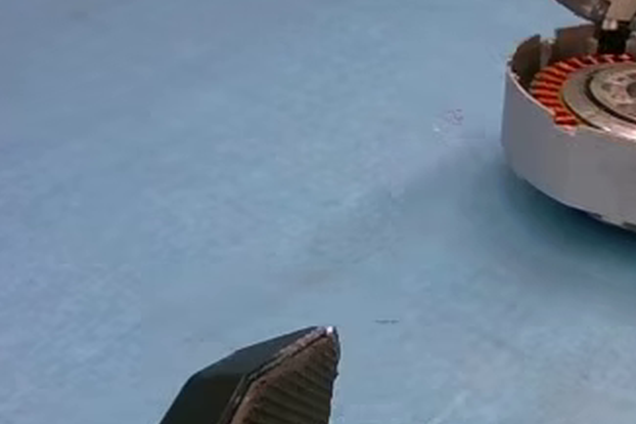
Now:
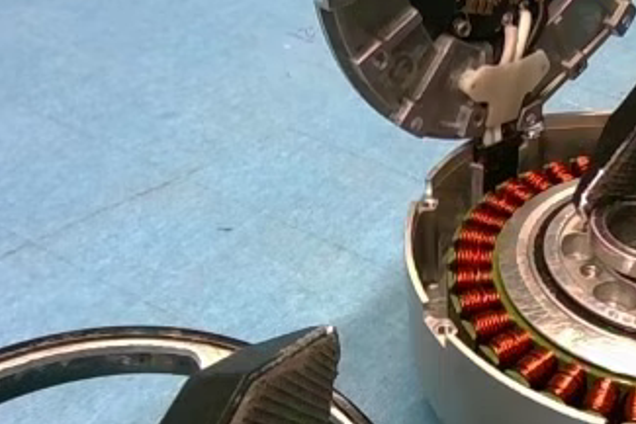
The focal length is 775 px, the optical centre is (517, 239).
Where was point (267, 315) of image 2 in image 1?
[437, 412]
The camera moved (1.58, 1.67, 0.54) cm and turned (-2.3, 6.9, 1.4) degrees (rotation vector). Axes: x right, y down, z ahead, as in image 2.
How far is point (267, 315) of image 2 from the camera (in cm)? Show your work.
In image 1: (437, 412)
Lens distortion: small
Corrected for the turn = (437, 412) rotated by (2.3, -6.9, -1.4) degrees = (346, 386)
Shift in x = 346 - 267 = 79 px
Pixels from centre = 346 - 517 = -171 px
Depth = (focal length · move right - pixels from centre · move ahead) / shift = (775 · 1.58 - (-171) · 0.54) / 79 = (1224.5 - (-92.34)) / 79 = 1316.84 / 79 = 16.7 cm
